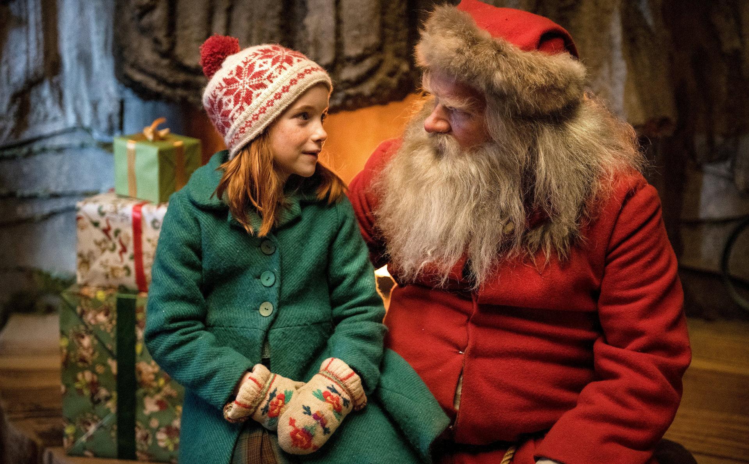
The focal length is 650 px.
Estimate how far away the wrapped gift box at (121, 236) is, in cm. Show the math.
Edge pixels: (113, 192), (113, 286)
True size ≈ 27.0 cm
Apparent size = 286 - 192 = 94 px
Depth = focal length × true size / apparent size = 650 × 27.0 / 94 = 186.7 cm
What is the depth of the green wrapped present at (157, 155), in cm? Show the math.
Edge pixels: (114, 160), (201, 160)
True size ≈ 25.4 cm
Apparent size = 201 - 114 = 87 px
Depth = focal length × true size / apparent size = 650 × 25.4 / 87 = 189.8 cm
